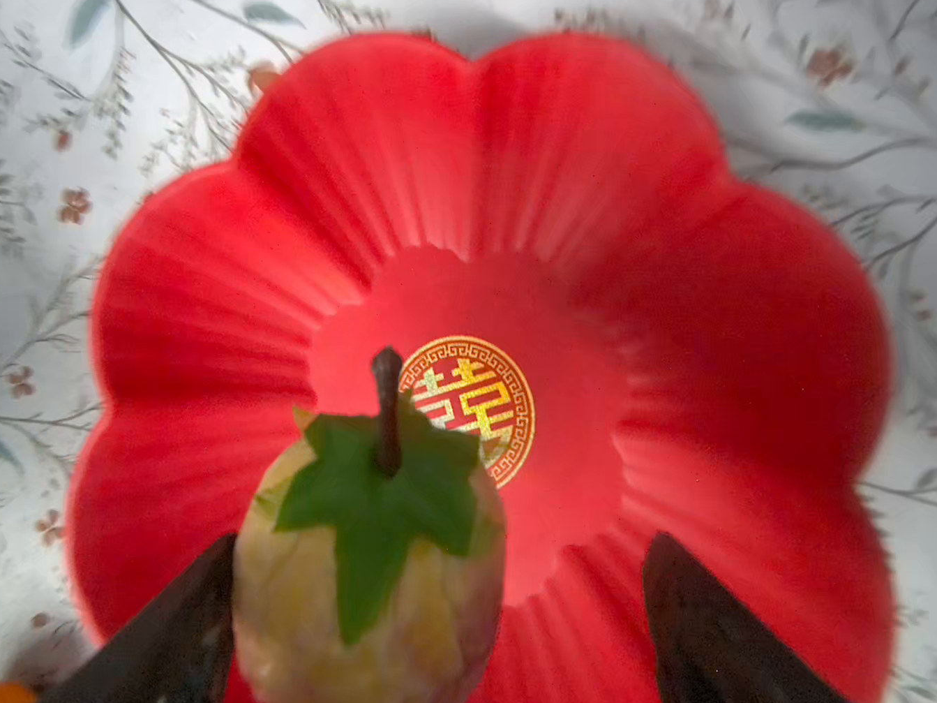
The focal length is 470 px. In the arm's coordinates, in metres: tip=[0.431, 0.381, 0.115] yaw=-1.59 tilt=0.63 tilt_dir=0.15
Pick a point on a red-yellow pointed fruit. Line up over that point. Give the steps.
Red-yellow pointed fruit: pixel (374, 609)
Going straight down, the gripper lands at: (442, 560)
Gap right in the image ≈ -0.009 m
Gap up in the image ≈ 0.001 m
Image right, in the arm's axes = (cos(yaw), sin(yaw)) = (cos(-1.59), sin(-1.59)) = (-0.019, -1.000)
Image up, in the arm's axes = (-sin(yaw), cos(yaw)) = (1.000, -0.019)
Move = gap right × image right + gap up × image up = -0.009 × (-0.019, -1.000) + 0.001 × (1.000, -0.019) = (0.001, 0.009) m
Target = tip + move = (0.431, 0.381) + (0.001, 0.009) = (0.432, 0.390) m
Length of the move = √(0.001² + 0.009²) = 0.009 m
Lined up to begin with (within 0.02 m)? 0.009 < 0.02, so yes
